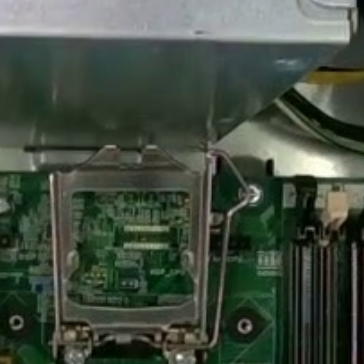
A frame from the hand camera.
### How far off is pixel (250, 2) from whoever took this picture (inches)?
approximately 3.8in

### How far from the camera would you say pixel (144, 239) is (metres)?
approximately 0.235m

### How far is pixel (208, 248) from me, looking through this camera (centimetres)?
approximately 23.6cm

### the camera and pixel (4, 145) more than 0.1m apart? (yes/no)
yes

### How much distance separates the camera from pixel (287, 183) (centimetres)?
approximately 24.2cm

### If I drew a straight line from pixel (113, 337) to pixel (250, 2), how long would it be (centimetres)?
approximately 15.3cm

